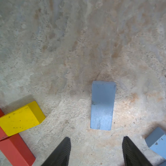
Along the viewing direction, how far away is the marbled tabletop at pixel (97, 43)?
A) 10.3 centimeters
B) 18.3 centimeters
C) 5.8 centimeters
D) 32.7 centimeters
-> A) 10.3 centimeters
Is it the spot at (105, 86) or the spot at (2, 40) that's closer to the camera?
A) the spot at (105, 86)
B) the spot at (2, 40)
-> A) the spot at (105, 86)
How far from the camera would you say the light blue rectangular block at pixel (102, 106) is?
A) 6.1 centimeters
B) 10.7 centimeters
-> B) 10.7 centimeters
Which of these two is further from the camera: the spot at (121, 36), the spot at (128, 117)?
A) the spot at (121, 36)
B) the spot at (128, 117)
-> B) the spot at (128, 117)
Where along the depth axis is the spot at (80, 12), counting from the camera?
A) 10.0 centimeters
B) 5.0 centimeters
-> A) 10.0 centimeters
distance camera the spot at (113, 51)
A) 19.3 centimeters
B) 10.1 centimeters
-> B) 10.1 centimeters
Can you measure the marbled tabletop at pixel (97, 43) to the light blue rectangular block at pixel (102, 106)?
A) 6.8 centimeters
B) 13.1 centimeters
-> A) 6.8 centimeters
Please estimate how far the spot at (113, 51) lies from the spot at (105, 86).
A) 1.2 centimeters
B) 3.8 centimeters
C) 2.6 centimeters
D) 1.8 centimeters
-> B) 3.8 centimeters
